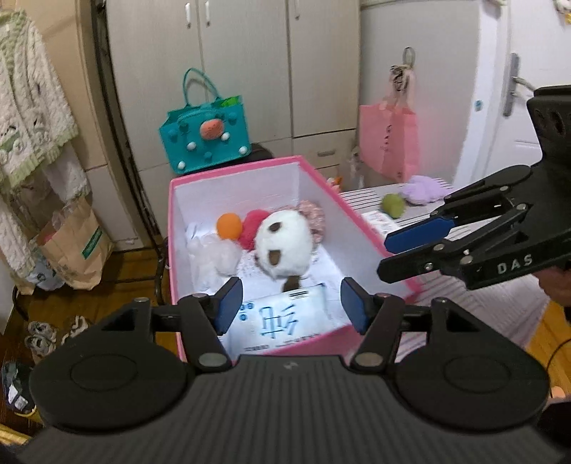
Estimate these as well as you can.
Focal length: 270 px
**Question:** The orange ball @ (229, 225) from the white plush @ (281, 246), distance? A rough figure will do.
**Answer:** roughly 9 cm

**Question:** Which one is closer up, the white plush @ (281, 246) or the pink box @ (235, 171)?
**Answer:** The white plush, it seems.

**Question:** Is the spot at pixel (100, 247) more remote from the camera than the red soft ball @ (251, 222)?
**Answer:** Yes.

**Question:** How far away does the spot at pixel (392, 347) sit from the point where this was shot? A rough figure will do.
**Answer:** About 6 cm.

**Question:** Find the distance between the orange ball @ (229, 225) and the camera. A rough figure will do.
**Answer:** 36 cm or so.

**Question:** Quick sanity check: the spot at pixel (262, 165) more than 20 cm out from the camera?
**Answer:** Yes.

